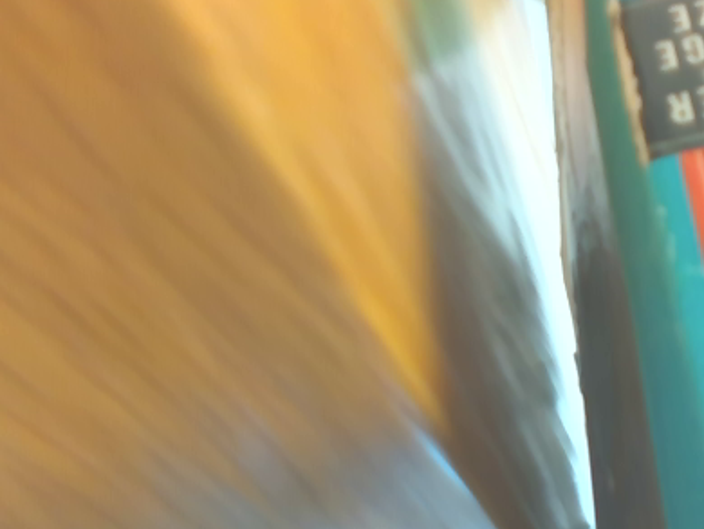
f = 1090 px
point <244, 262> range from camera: 0.069 meters
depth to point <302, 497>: 0.099 meters
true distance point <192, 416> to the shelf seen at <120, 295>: 0.017 meters
